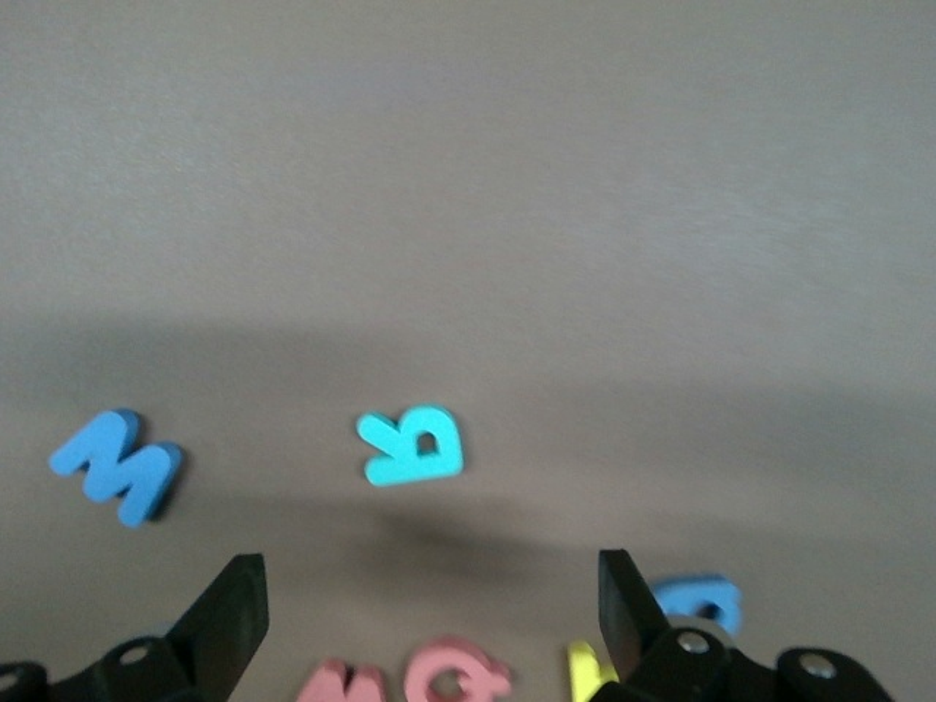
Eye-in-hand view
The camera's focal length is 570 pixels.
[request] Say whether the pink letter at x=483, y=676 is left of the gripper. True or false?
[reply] False.
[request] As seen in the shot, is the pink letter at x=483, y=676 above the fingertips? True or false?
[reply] False.
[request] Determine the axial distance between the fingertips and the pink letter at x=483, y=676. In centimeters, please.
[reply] Approximately 3.8 cm.
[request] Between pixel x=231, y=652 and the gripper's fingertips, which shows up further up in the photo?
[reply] The gripper's fingertips.
